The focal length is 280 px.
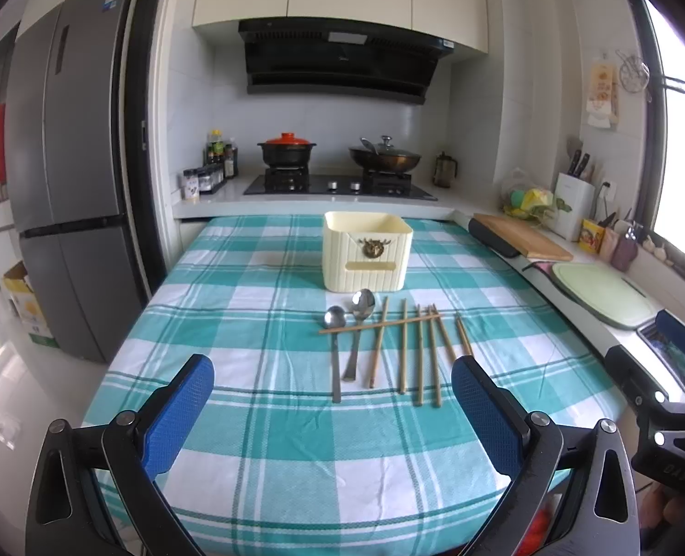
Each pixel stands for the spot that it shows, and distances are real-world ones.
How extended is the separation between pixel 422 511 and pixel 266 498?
0.154 metres

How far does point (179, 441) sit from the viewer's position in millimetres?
73

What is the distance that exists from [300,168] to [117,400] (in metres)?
1.078

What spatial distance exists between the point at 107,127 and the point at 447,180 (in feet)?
5.106

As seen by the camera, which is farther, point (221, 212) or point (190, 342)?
point (221, 212)

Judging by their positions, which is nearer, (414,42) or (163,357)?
(163,357)

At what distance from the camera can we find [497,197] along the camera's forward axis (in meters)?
1.080

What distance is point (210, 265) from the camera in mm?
613

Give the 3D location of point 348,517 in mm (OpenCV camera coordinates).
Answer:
(8, 226, 197)

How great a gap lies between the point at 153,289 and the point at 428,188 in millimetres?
1302

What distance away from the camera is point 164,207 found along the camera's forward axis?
79.3 cm

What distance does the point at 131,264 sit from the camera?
33.60 inches

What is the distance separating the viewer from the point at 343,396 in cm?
34.0

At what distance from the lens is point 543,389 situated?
0.341m

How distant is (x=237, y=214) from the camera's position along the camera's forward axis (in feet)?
2.963

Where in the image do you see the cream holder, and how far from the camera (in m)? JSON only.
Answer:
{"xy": [367, 257], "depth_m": 0.521}

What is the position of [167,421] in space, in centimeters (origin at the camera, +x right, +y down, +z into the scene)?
(-5.4, 4.5, 6.8)

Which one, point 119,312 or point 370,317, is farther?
point 119,312

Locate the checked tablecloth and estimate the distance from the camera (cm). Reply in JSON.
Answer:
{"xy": [260, 414], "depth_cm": 30.2}
